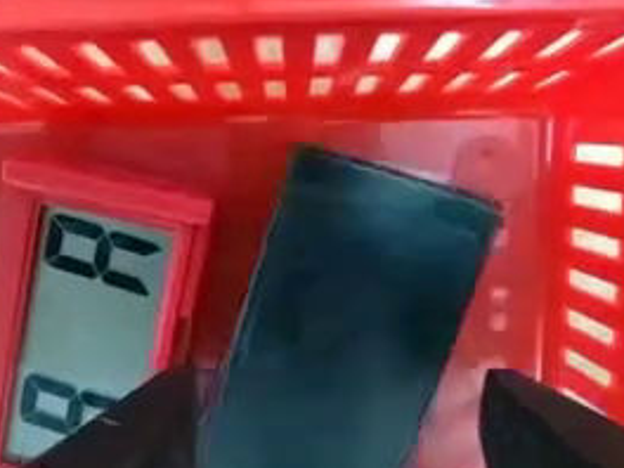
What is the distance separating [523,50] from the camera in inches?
3.83

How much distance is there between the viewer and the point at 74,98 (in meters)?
0.12

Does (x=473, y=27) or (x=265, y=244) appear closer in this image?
(x=473, y=27)

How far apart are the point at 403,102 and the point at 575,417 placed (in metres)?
0.06

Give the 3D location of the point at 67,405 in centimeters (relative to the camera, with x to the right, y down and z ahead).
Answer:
(-4.2, 3.0, 13.0)

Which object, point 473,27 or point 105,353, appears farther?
point 105,353

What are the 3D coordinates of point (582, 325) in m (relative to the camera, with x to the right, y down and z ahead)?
(0.045, 0.015, 0.130)

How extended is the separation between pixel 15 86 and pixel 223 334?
2.22 inches

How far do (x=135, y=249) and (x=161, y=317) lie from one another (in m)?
0.01

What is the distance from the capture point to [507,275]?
0.14m

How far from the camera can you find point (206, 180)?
0.445 ft

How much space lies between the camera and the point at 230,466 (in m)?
0.13

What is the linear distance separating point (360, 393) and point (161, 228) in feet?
0.14

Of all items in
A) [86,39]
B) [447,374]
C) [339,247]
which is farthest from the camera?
[447,374]

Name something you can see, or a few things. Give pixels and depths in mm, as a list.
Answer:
- red-framed display [83,322]: 127 mm
- flat black rectangle [343,339]: 125 mm

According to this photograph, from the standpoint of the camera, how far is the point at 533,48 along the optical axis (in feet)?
0.32

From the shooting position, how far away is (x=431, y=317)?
0.12m

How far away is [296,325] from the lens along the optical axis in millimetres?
125
